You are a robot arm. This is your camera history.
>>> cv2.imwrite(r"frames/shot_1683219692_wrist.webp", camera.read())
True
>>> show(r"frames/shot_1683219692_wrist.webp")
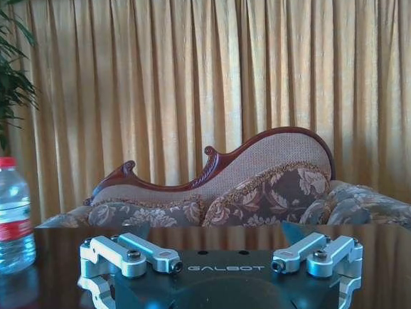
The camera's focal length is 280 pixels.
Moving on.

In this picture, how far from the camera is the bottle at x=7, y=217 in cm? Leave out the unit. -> 48
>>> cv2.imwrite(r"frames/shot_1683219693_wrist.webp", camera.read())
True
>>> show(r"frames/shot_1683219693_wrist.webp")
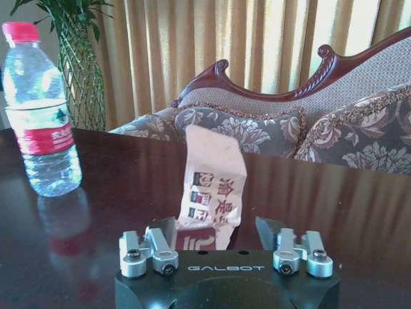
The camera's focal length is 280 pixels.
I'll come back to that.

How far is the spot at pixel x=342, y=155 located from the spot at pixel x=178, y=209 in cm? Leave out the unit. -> 109
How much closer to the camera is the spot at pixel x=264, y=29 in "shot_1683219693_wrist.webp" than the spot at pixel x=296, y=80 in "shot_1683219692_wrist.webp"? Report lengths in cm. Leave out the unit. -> 34
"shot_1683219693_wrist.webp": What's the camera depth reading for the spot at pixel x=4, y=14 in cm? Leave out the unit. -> 212
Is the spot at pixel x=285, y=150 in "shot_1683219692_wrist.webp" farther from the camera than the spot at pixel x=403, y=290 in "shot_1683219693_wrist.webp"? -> Yes.
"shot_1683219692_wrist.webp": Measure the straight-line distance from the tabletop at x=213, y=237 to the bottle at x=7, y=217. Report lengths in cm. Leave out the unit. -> 40
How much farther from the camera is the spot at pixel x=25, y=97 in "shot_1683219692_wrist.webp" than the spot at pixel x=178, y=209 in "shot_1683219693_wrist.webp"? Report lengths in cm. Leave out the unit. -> 176
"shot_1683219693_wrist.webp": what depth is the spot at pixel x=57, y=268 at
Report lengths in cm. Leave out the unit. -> 25
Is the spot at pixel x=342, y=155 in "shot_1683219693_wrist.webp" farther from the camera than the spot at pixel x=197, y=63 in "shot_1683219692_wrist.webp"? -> No.
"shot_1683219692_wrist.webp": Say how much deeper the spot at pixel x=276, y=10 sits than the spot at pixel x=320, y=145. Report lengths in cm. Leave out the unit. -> 53
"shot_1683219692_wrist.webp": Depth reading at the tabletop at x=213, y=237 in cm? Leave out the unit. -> 62
